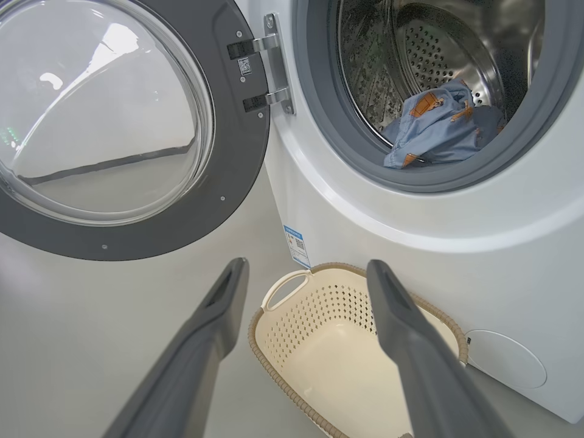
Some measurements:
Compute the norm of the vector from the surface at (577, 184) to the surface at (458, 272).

The segment joining the surface at (577, 184) and the surface at (458, 272) has a length of 15.6 centimeters.

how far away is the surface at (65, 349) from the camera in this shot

In camera coordinates, the surface at (65, 349) has a depth of 64.7 centimeters.

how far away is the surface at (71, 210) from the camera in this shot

The distance between the lens and the surface at (71, 210) is 40.7 centimeters.

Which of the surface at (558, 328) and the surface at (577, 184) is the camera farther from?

Looking at the surface at (558, 328) and the surface at (577, 184), the one further back is the surface at (558, 328).

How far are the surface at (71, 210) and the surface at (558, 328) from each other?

Going straight from the surface at (71, 210) to the surface at (558, 328) covers 60.2 centimeters.

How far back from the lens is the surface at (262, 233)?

The surface at (262, 233) is at a depth of 85.5 centimeters.

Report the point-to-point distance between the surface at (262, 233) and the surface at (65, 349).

The distance from the surface at (262, 233) to the surface at (65, 349) is 52.7 centimeters.

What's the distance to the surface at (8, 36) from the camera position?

From the viewpoint of this photo, the surface at (8, 36) is 29.9 centimeters away.

